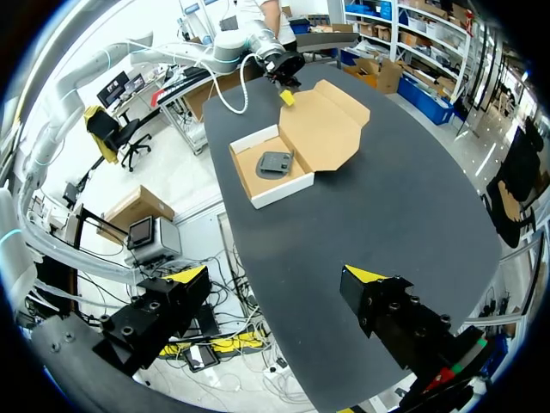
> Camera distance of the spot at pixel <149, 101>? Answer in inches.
75.8
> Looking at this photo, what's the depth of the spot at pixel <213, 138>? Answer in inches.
21.5
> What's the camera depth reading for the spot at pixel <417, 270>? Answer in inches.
10.6
